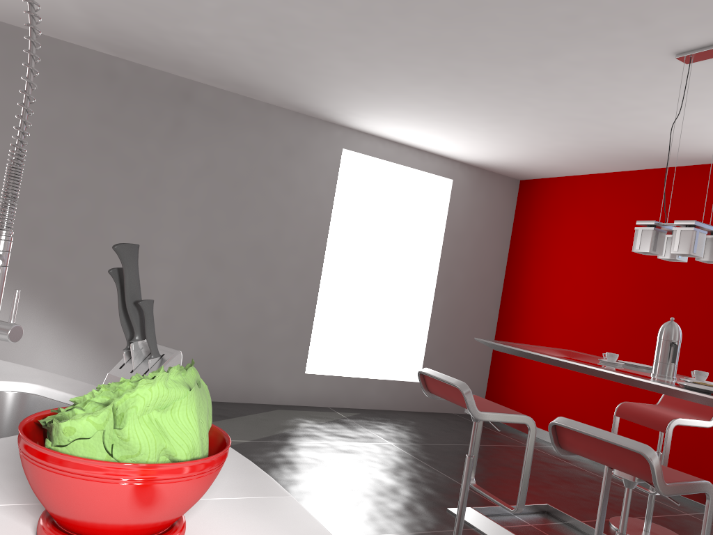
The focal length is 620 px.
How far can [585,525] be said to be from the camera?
3547mm

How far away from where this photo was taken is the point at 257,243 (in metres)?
5.36

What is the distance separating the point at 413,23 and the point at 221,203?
8.25 feet

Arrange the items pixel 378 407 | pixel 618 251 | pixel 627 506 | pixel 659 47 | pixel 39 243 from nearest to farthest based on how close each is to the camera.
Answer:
1. pixel 627 506
2. pixel 659 47
3. pixel 39 243
4. pixel 618 251
5. pixel 378 407

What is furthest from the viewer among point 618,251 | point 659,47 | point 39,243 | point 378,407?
point 378,407

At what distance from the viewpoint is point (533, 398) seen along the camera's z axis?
614cm

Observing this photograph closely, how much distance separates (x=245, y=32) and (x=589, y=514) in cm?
369

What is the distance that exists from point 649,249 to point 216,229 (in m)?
3.41

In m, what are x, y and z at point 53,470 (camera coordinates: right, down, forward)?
(-0.29, 0.20, 0.60)

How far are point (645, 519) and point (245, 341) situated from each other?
3286mm

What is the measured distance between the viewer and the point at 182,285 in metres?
5.07

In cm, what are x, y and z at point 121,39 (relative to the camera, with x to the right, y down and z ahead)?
(-164, -159, 430)

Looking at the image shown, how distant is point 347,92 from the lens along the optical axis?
4665 mm

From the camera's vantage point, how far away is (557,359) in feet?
9.91

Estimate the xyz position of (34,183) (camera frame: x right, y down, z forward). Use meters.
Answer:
(-2.35, -0.61, 4.51)

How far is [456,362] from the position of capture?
651 cm

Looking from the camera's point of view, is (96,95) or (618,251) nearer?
(96,95)

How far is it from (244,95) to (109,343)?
230 cm

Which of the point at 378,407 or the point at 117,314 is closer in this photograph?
the point at 117,314

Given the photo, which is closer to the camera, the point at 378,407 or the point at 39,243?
the point at 39,243

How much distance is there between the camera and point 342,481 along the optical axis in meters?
3.74

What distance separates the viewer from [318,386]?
226 inches

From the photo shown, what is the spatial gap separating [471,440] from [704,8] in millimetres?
2153
